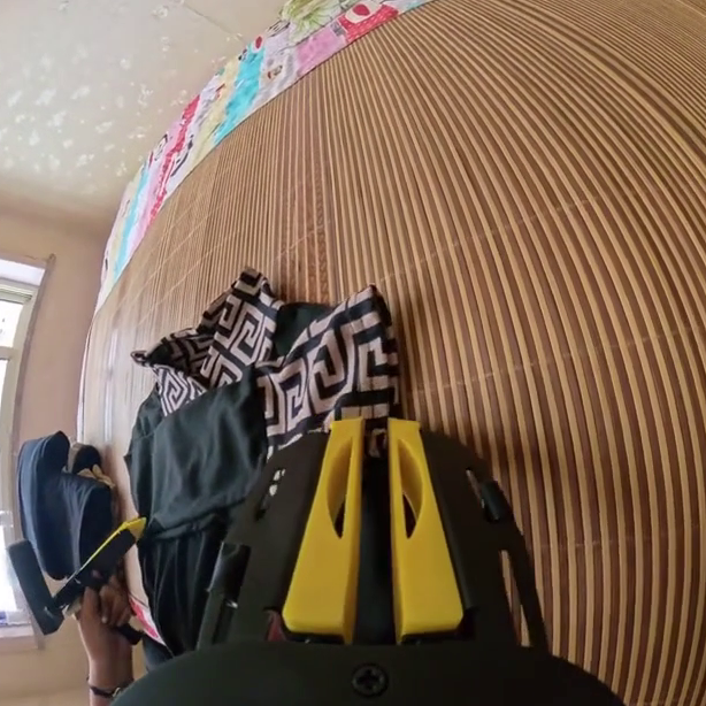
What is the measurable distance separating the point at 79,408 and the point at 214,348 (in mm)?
1288

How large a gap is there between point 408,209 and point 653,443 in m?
0.265

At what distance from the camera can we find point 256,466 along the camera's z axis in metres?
0.286

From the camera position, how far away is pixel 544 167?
0.222 meters

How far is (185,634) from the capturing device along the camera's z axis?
1.041ft

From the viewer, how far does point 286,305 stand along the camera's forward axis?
1.082ft

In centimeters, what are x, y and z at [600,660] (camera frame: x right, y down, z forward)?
(15.2, 17.3, 9.5)

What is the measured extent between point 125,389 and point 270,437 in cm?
60.5

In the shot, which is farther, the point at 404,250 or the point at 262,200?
the point at 262,200

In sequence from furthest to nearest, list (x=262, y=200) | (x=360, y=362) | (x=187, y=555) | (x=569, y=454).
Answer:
(x=262, y=200) → (x=187, y=555) → (x=360, y=362) → (x=569, y=454)

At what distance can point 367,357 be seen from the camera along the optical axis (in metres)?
0.230

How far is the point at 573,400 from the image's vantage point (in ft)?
0.551

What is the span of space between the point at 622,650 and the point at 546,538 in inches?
3.72

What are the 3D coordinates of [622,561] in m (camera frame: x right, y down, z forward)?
(0.157, 0.109, 0.117)

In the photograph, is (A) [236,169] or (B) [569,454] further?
(A) [236,169]

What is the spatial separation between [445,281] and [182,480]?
0.371 meters

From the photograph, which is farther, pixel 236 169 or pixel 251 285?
pixel 236 169

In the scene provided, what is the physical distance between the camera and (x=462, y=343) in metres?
0.222

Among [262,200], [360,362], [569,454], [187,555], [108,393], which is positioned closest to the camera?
[569,454]

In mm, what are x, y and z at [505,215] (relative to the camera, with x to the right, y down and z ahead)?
(116, -114, 235)

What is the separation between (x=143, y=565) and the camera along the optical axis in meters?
0.423

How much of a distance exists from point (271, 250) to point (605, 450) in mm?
406

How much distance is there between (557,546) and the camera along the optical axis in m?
0.143
